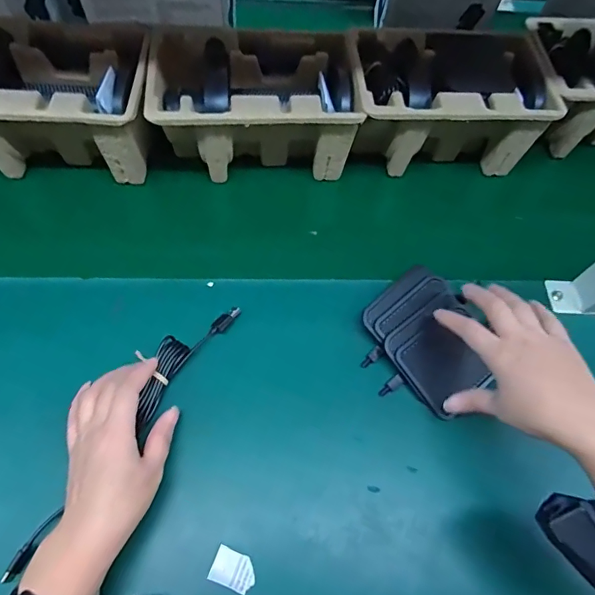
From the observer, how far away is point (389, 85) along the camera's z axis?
0.491 metres

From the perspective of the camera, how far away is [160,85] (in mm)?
484

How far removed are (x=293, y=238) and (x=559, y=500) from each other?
427 mm

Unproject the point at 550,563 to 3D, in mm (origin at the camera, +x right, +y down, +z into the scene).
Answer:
(222, 234, 400)

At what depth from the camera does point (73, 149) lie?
528 millimetres

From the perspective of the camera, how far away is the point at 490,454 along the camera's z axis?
1.406 ft

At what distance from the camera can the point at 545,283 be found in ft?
1.655

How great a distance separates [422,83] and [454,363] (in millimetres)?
303

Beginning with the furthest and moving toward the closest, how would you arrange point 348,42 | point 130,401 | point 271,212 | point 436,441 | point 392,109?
point 271,212 → point 348,42 → point 392,109 → point 436,441 → point 130,401

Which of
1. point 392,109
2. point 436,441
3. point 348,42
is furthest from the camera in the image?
point 348,42

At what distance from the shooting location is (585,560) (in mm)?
289

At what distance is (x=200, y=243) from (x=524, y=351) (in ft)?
1.287

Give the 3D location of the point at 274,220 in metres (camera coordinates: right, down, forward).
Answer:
(-0.031, -0.102, 0.604)

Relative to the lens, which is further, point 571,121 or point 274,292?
point 571,121

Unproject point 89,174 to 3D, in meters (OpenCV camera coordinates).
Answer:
(-0.248, -0.146, 0.543)

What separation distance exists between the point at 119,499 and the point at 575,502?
308 millimetres

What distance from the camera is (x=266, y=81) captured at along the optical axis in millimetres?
522

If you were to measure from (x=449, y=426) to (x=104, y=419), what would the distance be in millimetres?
302

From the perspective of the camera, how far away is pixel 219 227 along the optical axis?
1.913 feet

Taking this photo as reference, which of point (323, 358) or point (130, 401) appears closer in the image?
point (130, 401)

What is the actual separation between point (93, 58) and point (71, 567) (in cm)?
47.6

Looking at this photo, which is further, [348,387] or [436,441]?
[348,387]

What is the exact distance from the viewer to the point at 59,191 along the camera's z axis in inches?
21.51
